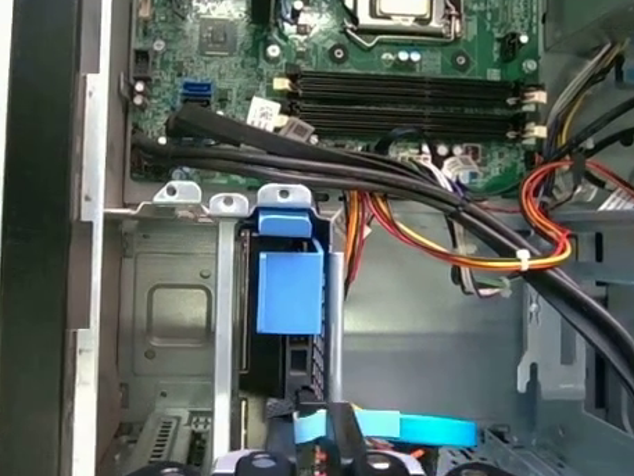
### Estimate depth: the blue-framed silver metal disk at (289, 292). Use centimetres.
17.7 cm

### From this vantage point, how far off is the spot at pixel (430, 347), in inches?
13.7 in

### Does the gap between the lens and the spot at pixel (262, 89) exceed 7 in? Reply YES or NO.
YES

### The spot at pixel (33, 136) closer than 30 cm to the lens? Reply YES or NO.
YES

